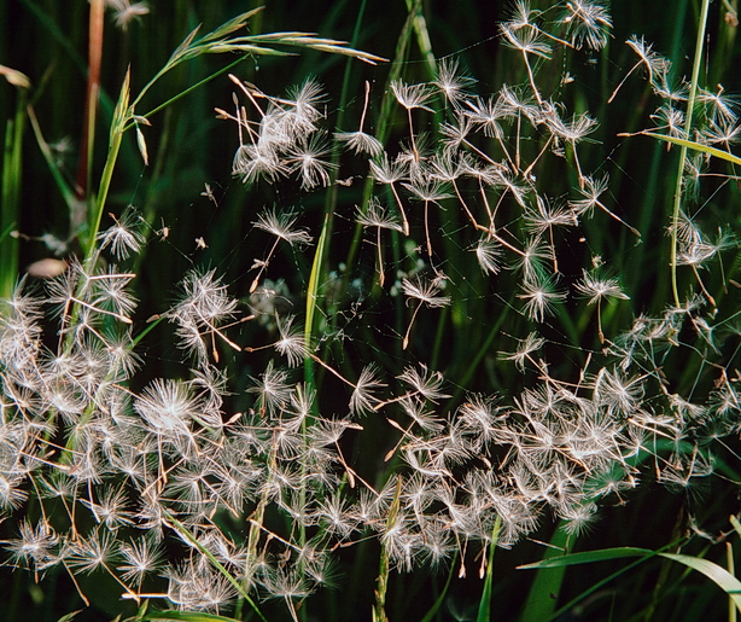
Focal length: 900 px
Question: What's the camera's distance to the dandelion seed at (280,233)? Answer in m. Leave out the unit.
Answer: 0.149

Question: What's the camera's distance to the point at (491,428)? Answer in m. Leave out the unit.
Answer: 0.154

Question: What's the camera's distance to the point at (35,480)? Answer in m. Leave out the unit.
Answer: 0.156

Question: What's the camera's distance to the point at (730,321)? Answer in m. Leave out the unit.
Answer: 0.159

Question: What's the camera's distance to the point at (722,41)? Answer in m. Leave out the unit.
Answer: 0.155

